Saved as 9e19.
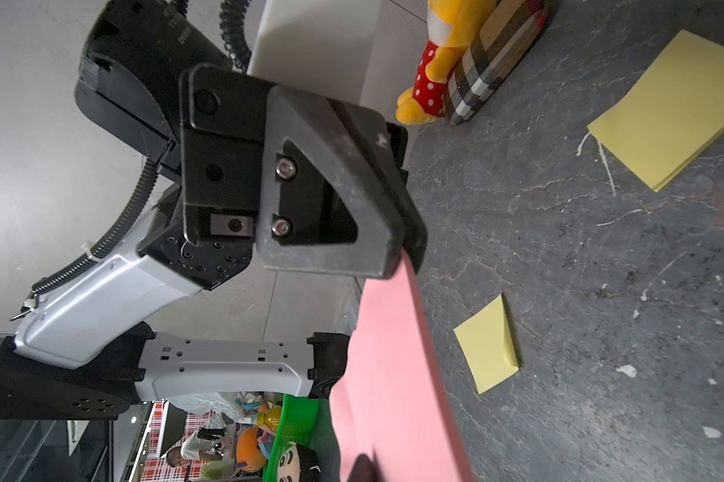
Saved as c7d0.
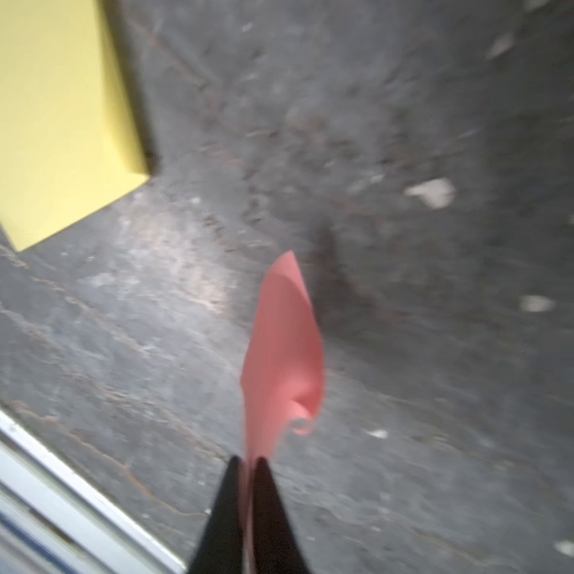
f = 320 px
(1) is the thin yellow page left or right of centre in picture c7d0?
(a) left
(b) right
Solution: a
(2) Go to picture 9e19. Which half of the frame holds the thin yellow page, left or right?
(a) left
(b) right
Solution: b
